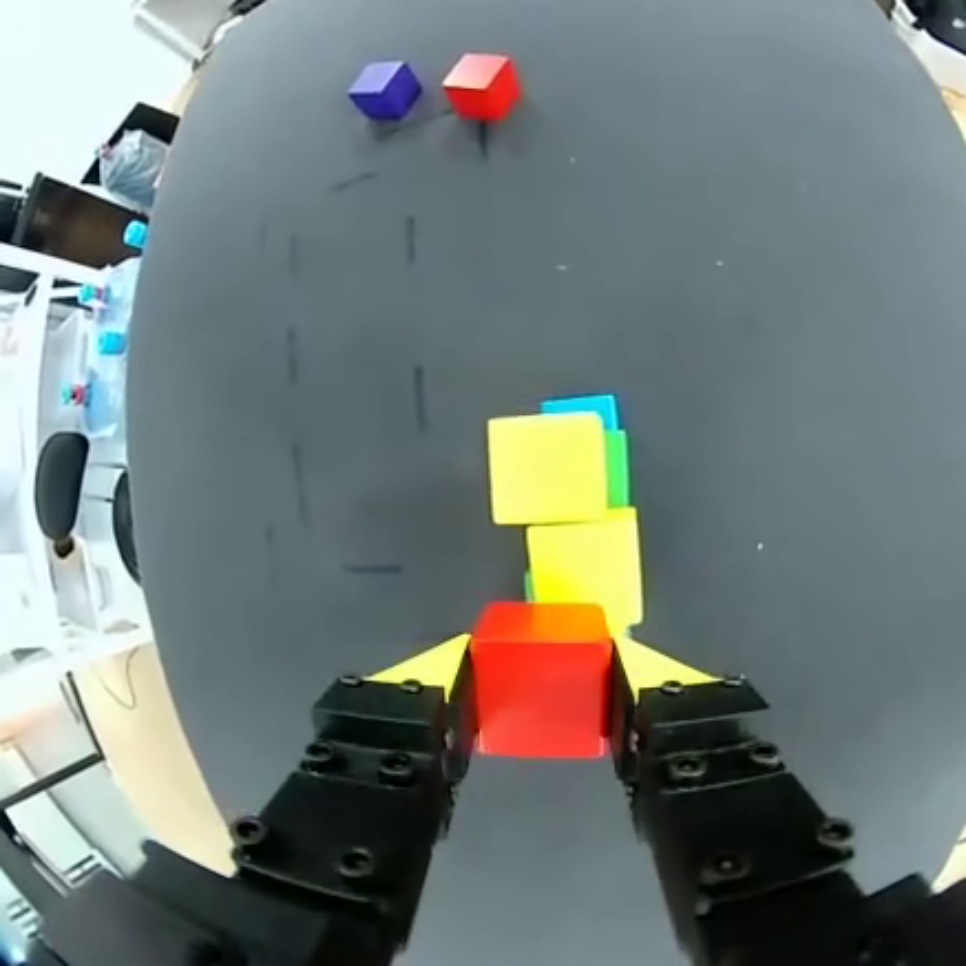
(1) Does a 5 cm opening suffice to grasp the yellow cube at (x=544, y=456) across its width?
Solution: yes
(2) The red cube at (x=480, y=85) — depth (cm)? Number only.
Solution: 18.7
(3) Next, the distance between the purple cube at (x=387, y=89) and the green cube at (x=617, y=445). I need it in cm. Number only.
Solution: 25.4
(4) Straight-line distance, the yellow cube at (x=544, y=456) to the red cube at (x=480, y=85) (cm)? Number only.
Solution: 21.4
